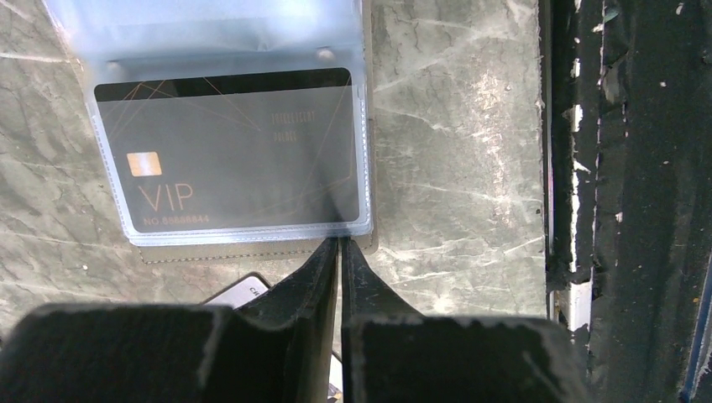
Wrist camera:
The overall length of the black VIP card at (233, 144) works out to 8.5 cm.
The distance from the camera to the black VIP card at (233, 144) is 12.5 cm.
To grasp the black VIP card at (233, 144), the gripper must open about 5.4 cm.
